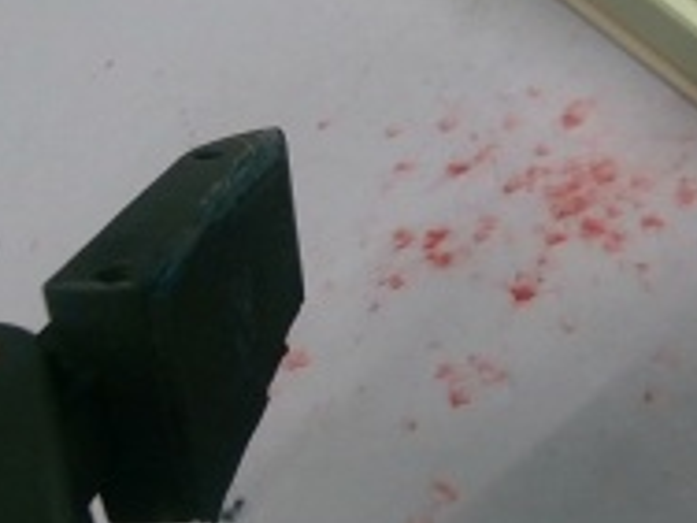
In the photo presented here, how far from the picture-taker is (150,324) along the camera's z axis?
0.080m

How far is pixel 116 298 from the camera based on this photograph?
7.9 cm

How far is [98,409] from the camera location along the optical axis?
0.273 ft

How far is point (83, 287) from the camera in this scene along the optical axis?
0.079m

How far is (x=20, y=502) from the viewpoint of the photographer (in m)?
0.064

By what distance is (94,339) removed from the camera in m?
0.081
